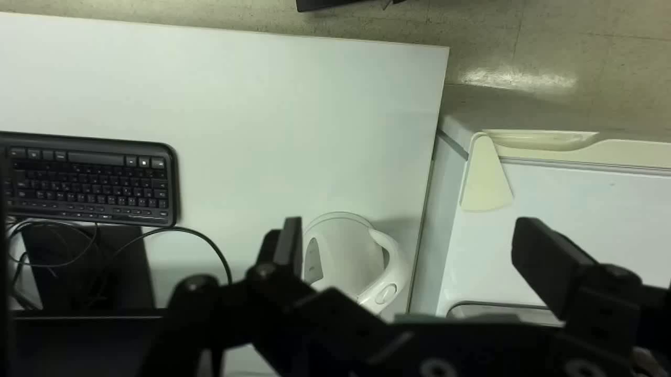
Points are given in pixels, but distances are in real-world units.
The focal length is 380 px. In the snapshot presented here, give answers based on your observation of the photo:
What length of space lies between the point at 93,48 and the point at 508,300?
0.839m

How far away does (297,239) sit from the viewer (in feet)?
0.460

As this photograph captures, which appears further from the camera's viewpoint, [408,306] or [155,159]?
[408,306]

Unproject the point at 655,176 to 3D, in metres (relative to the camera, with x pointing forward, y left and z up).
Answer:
(0.564, -0.469, 0.019)

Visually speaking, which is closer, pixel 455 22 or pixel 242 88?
pixel 242 88

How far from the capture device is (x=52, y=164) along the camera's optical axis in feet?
2.380

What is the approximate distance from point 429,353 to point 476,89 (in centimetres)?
153.8

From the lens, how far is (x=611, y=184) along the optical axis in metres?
0.572

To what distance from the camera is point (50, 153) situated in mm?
719

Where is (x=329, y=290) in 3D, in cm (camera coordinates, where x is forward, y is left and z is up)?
(10.0, 0.2, -2.6)

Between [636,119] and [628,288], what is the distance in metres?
1.763

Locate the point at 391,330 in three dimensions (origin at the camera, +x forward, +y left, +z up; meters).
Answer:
(0.087, -0.013, -0.032)

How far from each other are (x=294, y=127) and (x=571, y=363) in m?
0.661

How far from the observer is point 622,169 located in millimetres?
562

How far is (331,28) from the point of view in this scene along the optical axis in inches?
54.98

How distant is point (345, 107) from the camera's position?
2.270 ft

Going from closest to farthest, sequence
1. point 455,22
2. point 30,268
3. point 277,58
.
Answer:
1. point 277,58
2. point 30,268
3. point 455,22

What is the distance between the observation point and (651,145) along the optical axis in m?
0.547

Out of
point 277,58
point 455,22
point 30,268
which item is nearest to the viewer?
point 277,58

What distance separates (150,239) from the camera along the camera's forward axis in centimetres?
79.7

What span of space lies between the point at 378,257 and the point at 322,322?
23.13 inches

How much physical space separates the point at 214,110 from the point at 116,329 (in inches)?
15.72
